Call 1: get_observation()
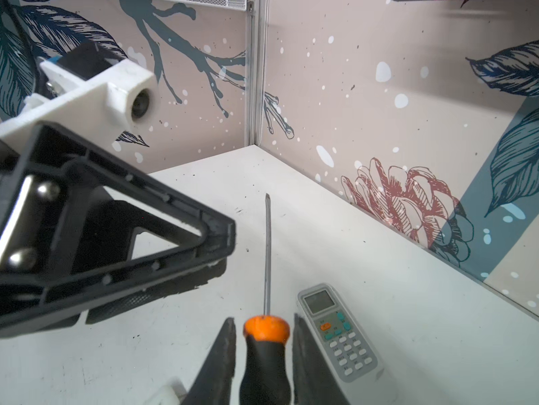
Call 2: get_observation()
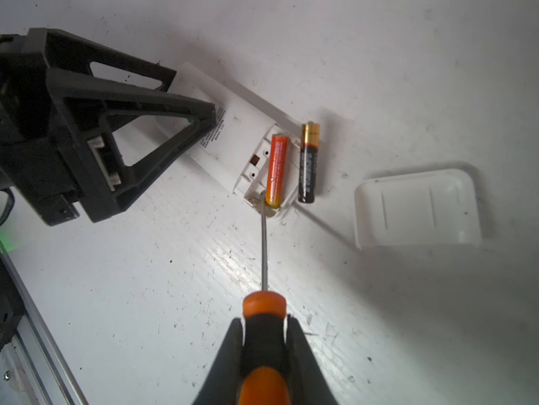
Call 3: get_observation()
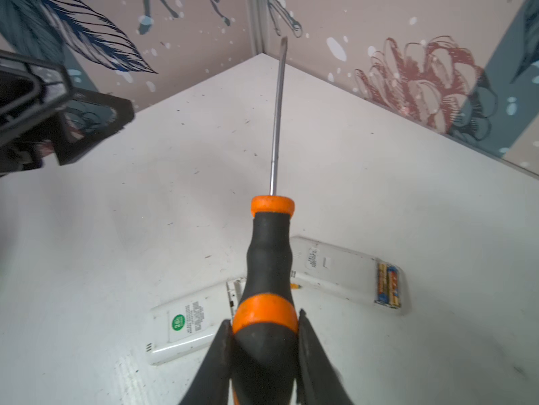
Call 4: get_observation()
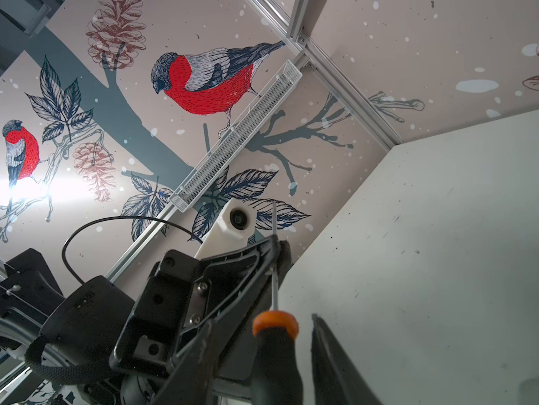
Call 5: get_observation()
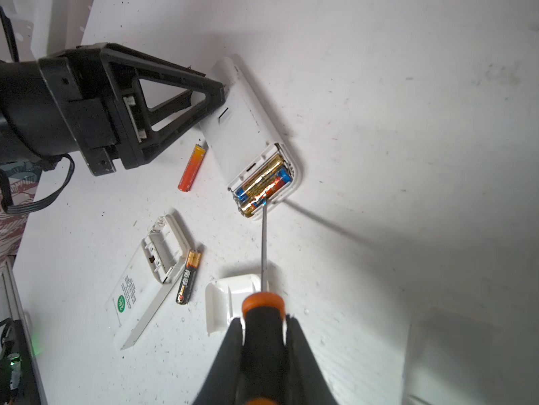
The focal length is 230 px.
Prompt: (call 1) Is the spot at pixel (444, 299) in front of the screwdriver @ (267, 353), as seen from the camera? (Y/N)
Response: N.

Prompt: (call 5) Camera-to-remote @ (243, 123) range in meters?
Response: Around 0.167 meters.

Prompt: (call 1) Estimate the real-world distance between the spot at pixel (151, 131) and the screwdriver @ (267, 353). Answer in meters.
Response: Around 0.606 meters.

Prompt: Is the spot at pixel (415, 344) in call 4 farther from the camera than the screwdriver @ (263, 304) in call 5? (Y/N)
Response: Y.

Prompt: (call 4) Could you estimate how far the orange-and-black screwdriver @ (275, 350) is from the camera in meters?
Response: Around 0.081 meters.

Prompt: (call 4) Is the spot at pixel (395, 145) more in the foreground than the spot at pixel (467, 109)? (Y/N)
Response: N.

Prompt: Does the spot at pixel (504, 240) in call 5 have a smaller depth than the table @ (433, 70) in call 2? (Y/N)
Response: Y.

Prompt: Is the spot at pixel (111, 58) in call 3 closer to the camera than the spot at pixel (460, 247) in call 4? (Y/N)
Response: N.

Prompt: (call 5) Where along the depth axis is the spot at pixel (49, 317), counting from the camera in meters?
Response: Around 0.359 meters.

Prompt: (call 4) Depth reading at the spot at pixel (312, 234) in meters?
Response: Around 0.718 meters.

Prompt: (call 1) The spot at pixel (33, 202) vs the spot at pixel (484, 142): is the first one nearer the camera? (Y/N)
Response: Y.

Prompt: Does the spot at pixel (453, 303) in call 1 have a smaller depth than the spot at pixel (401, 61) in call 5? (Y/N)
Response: N.

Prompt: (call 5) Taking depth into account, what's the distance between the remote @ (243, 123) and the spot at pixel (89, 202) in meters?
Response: Around 0.308 meters.

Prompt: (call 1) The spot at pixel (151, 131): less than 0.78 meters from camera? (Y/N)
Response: Y.

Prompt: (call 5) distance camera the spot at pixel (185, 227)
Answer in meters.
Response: Around 0.213 meters.

